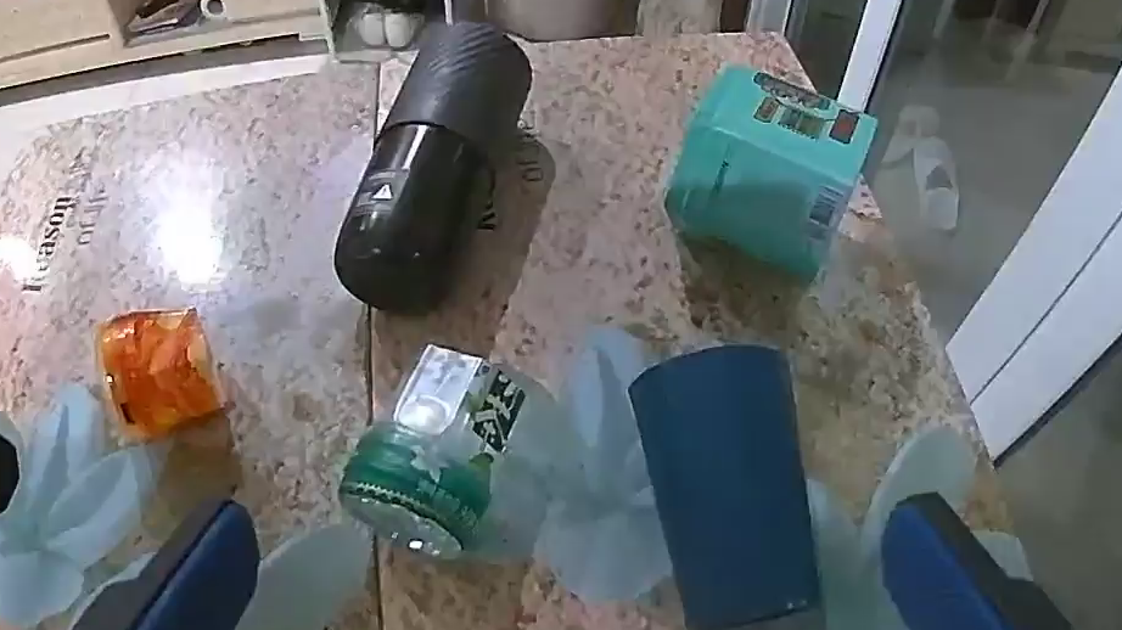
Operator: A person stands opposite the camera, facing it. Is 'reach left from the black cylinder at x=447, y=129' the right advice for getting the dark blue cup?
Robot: Yes.
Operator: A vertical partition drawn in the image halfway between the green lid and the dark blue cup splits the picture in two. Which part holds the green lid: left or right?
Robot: Left.
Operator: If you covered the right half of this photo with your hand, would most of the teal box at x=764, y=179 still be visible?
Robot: No.
